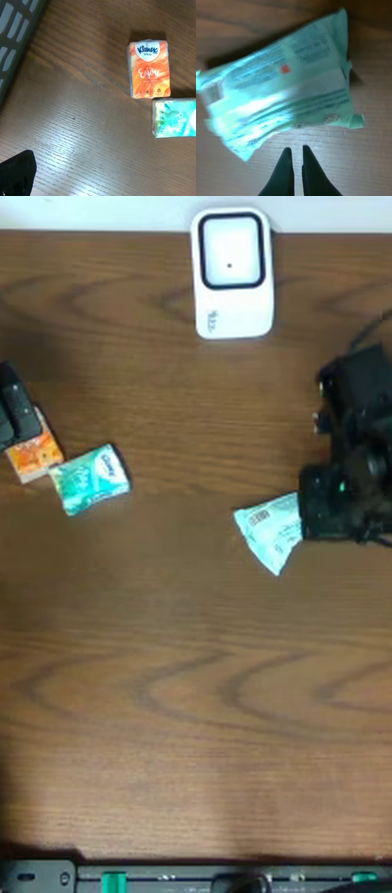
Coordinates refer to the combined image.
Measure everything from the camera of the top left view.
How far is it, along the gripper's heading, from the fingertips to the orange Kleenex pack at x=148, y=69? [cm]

15.4 centimeters.

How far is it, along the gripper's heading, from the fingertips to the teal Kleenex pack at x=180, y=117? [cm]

13.1 centimeters.

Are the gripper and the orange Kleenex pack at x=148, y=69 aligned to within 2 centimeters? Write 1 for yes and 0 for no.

0

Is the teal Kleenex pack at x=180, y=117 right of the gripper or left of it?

Right.

